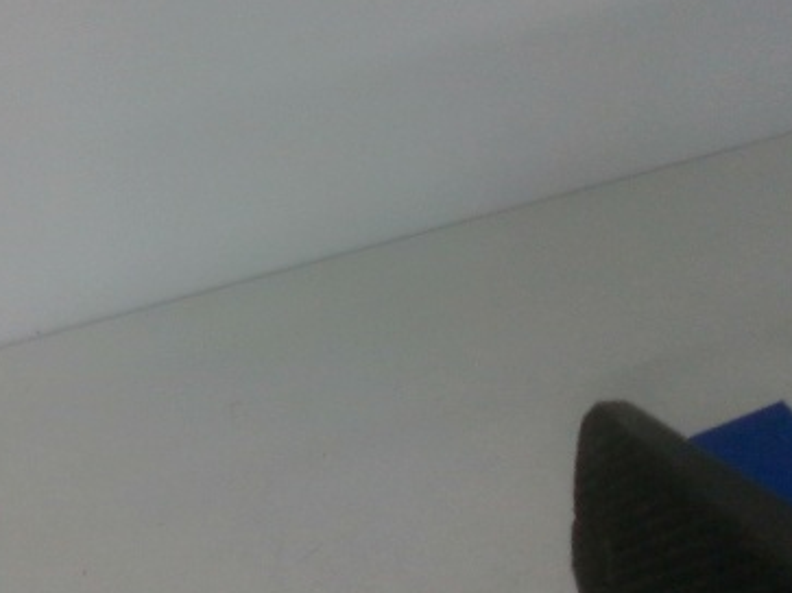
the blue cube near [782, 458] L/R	Right
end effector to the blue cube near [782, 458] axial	27 centimetres
